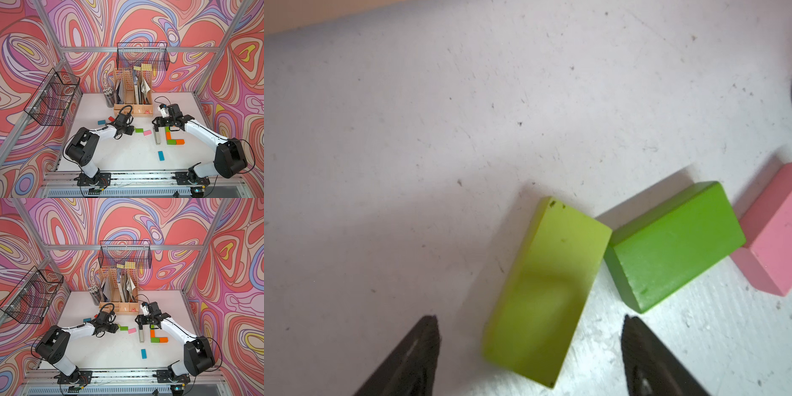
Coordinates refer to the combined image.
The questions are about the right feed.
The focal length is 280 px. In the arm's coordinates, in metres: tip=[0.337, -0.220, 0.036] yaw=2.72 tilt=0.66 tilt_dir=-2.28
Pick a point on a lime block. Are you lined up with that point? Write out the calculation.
Lime block: pixel (542, 288)
Where the gripper would land if it went straight down: (523, 325)
Error right in the picture: about 0.007 m
Error up in the picture: about 0.012 m
Picture right, in the arm's axes = (cos(yaw), sin(yaw)) = (cos(2.72), sin(2.72)) = (-0.912, 0.409)
Picture up, in the arm's axes = (-sin(yaw), cos(yaw)) = (-0.409, -0.912)
Move = error right * picture right + error up * picture up = 0.007 * (-0.912, 0.409) + 0.012 * (-0.409, -0.912) = (-0.011, -0.008) m
Goal = tip + move = (0.337, -0.220) + (-0.011, -0.008) = (0.326, -0.228) m
Length of the move = sqrt((-0.011)^2 + (-0.008)^2) = 0.014 m
Lined up (within 0.02 m)? 0.014 < 0.02, so yes
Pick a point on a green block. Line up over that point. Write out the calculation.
Green block: pixel (673, 243)
Where the gripper would land if it went straight down: (523, 325)
Error right in the picture: about 0.063 m
Error up in the picture: about 0.026 m
Picture right, in the arm's axes = (cos(yaw), sin(yaw)) = (cos(2.72), sin(2.72)) = (-0.912, 0.409)
Picture up, in the arm's axes = (-sin(yaw), cos(yaw)) = (-0.409, -0.912)
Move = error right * picture right + error up * picture up = 0.063 * (-0.912, 0.409) + 0.026 * (-0.409, -0.912) = (-0.068, 0.002) m
Goal = tip + move = (0.337, -0.220) + (-0.068, 0.002) = (0.269, -0.218) m
Length of the move = sqrt((-0.068)^2 + 0.002^2) = 0.068 m
Already lined up (within 0.02 m)? 0.068 >= 0.02, so no
